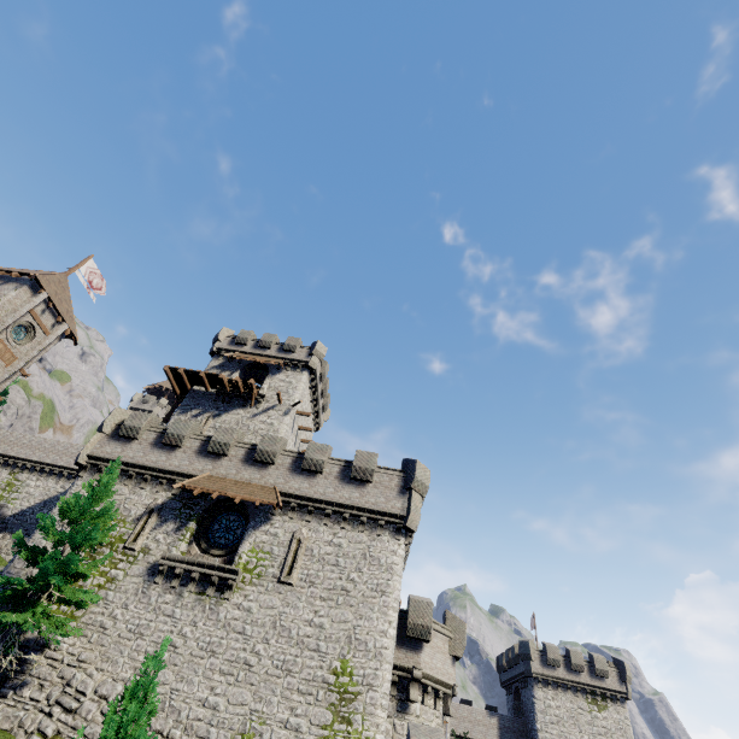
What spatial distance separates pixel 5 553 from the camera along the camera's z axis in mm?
31630

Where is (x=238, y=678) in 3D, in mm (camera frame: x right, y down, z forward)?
(-5653, 13263, 16523)

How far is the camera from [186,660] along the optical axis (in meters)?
16.9

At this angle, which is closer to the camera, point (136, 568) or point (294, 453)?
point (136, 568)

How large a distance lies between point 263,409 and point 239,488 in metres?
12.6

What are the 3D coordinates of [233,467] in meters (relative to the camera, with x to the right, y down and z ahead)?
(-8.25, 5.97, 23.17)

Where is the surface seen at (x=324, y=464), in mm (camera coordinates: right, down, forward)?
(-2712, 5782, 23071)

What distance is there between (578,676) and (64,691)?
48744 millimetres

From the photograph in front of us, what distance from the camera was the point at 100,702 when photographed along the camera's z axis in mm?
15434

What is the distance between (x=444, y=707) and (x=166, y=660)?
1474cm

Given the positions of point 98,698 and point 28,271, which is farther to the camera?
point 28,271

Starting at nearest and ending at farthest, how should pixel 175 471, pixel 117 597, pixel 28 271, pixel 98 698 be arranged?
pixel 98 698, pixel 117 597, pixel 175 471, pixel 28 271

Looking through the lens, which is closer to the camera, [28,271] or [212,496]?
[212,496]

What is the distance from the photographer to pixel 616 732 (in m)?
39.8

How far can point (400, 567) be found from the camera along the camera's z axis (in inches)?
794

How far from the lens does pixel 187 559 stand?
63.2ft

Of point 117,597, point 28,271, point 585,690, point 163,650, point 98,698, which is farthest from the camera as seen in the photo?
point 585,690

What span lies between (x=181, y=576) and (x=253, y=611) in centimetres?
409

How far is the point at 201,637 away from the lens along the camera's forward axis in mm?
17490

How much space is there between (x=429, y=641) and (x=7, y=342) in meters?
37.3

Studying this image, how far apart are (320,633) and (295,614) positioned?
142cm

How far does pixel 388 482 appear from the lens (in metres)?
22.8

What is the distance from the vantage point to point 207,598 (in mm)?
18589
